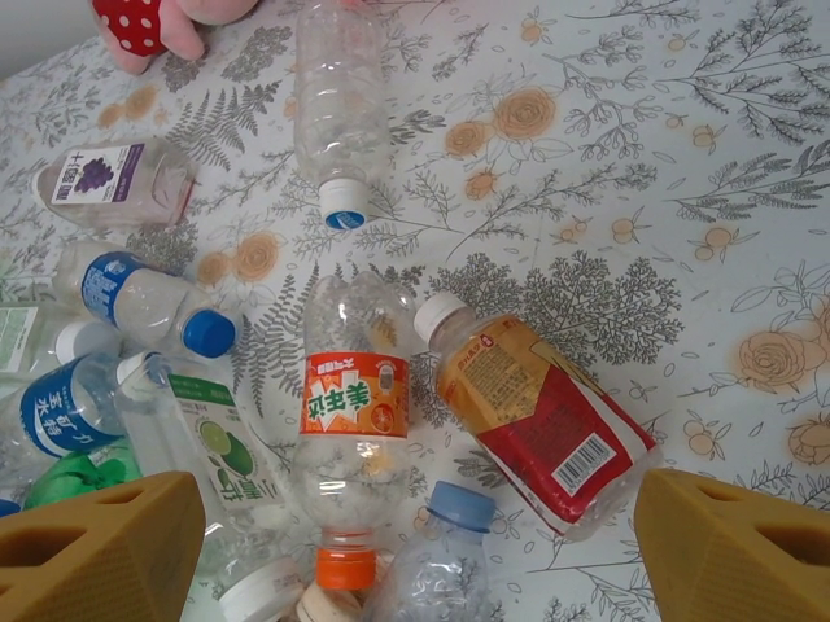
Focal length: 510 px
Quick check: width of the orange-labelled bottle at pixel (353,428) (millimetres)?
The width of the orange-labelled bottle at pixel (353,428) is 54 mm.
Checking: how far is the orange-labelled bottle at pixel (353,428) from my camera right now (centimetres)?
From the viewpoint of this photo, the orange-labelled bottle at pixel (353,428) is 24.9 cm away.
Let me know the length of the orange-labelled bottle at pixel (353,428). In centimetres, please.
At its longest, the orange-labelled bottle at pixel (353,428) measures roughly 16.1 cm.
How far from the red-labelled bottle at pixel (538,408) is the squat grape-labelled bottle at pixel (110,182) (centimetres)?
The Euclidean distance from the squat grape-labelled bottle at pixel (110,182) to the red-labelled bottle at pixel (538,408) measures 38.3 cm.
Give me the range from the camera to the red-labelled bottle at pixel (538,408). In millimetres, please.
The red-labelled bottle at pixel (538,408) appears at a camera distance of 217 mm.
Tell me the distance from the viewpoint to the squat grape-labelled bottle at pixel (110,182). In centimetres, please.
The squat grape-labelled bottle at pixel (110,182) sits 40.9 cm from the camera.
